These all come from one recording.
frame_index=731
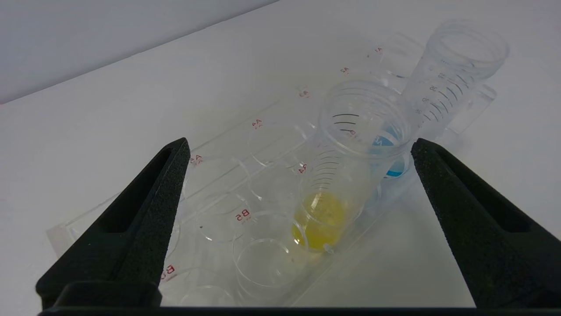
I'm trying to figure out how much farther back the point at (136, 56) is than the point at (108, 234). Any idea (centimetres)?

20.3

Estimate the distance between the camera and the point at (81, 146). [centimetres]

21.5

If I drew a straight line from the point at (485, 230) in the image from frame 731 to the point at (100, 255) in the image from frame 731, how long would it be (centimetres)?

9.8

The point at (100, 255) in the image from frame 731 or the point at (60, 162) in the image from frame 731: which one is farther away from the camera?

point at (60, 162) in the image from frame 731

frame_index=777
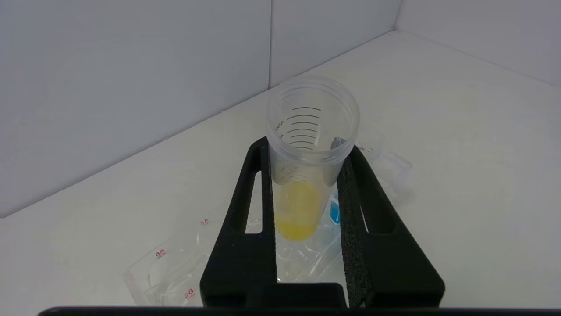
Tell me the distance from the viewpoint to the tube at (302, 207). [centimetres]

12.7

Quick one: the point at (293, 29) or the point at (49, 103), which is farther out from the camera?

point at (293, 29)

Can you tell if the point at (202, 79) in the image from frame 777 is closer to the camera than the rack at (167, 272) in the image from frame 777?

Nope

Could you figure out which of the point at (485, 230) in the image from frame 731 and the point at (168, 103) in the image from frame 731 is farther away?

point at (168, 103) in the image from frame 731

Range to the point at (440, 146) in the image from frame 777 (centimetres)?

39.8

